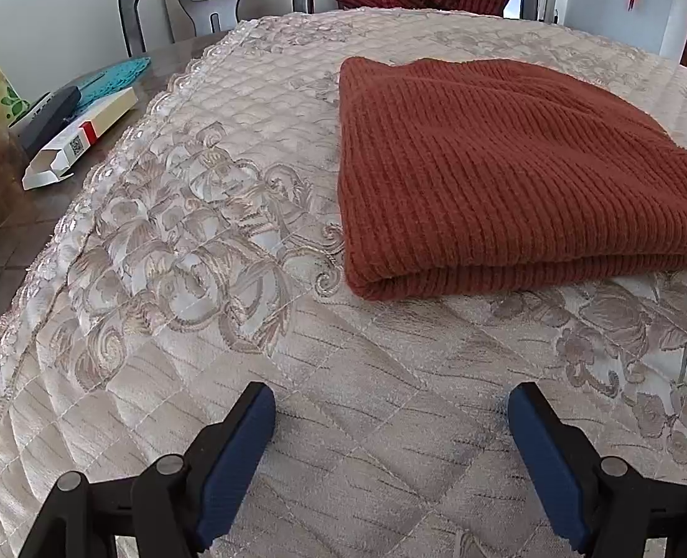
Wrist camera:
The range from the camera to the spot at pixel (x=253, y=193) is 0.185 m.
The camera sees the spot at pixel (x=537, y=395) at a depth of 0.093 m.
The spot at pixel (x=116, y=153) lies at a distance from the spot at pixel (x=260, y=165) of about 0.136 m.
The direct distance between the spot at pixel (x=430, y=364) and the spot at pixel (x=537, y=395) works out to 0.037 m.
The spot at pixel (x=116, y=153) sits 0.240 m from the camera.
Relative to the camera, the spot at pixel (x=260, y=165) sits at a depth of 0.201 m.
